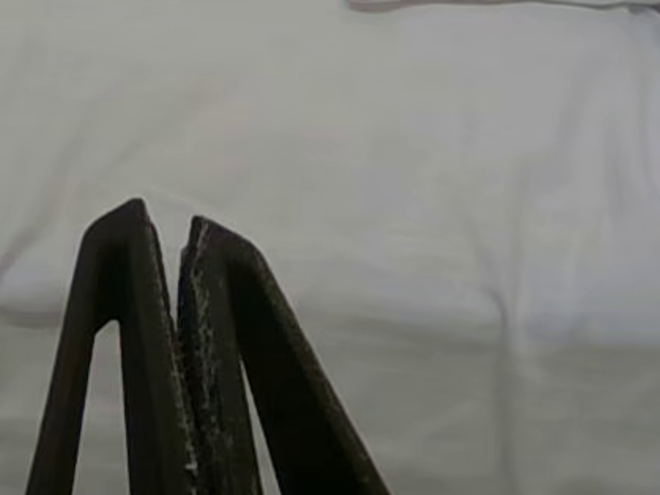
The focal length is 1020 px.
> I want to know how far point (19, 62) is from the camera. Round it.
32 cm
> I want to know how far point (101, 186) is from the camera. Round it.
30 cm
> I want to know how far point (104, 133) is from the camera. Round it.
31 cm
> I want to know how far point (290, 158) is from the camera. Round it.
31 cm
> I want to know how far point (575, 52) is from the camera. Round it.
35 cm
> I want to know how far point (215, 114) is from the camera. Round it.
32 cm
